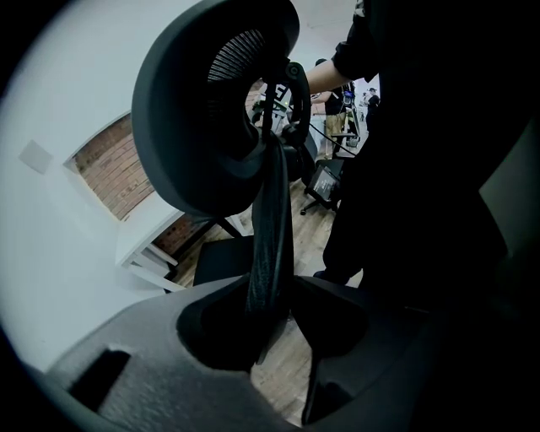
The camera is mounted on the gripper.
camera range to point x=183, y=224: 4 ft
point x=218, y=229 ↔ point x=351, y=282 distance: 5 ft
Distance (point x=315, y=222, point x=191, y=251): 5 ft
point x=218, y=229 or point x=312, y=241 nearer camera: Point x=312, y=241
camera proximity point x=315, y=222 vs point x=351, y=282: Point x=351, y=282
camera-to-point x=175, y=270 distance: 4 ft
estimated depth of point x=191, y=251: 4 ft
